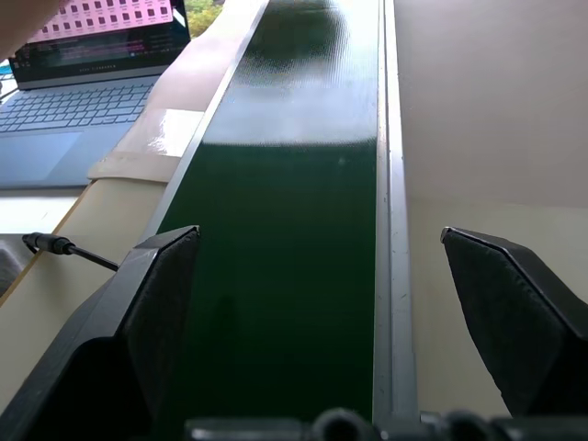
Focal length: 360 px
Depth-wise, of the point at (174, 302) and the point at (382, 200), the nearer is the point at (174, 302).
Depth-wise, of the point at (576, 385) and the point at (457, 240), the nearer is the point at (576, 385).
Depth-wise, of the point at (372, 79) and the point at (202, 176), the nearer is the point at (202, 176).
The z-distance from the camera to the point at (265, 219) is 0.14 m.
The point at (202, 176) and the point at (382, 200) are 0.07 m apart.
